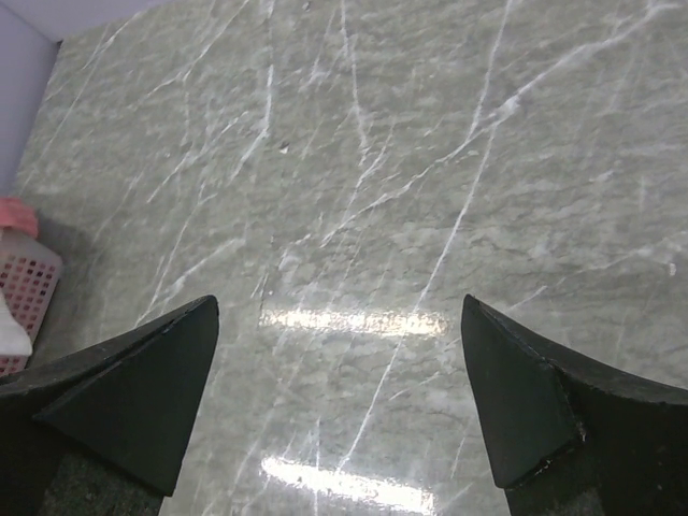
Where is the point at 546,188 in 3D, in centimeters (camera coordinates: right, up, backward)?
(15.9, 5.5, -34.5)

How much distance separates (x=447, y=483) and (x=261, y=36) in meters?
0.53

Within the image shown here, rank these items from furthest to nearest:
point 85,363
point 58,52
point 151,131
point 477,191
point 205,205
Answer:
point 58,52 → point 151,131 → point 205,205 → point 477,191 → point 85,363

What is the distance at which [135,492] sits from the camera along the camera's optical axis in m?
0.10

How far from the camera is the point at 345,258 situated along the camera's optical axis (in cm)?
39.6

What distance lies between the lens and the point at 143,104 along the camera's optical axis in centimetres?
58.9

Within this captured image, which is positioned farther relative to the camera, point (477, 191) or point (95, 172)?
point (95, 172)

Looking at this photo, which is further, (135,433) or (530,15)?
(530,15)

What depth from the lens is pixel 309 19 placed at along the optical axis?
0.51m

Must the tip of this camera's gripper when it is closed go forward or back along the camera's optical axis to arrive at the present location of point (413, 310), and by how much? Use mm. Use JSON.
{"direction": "forward", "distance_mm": 208}

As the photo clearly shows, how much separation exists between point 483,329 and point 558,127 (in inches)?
11.75

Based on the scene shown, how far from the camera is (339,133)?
0.44 m

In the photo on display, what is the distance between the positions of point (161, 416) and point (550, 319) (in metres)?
0.29

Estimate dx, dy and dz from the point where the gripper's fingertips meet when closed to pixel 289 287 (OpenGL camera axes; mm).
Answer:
(-55, -12, -261)

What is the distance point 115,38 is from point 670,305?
80.6cm

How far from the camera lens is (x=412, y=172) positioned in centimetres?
39.6

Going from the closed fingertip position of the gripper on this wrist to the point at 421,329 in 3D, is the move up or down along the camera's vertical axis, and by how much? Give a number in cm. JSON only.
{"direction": "down", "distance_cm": 4.2}

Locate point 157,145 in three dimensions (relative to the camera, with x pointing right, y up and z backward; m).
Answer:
(-0.255, 0.144, -0.550)

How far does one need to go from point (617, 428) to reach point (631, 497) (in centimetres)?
1.1

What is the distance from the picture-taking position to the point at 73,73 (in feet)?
2.26

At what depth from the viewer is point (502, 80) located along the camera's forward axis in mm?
388

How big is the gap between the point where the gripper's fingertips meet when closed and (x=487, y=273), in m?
0.23

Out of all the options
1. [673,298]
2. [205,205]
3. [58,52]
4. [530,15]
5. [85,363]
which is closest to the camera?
[85,363]

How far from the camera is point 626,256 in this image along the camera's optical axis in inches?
12.15

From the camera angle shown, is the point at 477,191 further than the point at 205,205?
No

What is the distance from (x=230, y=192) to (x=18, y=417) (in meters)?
0.43

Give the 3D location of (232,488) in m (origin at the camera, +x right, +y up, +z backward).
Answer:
(-0.106, -0.206, -0.372)
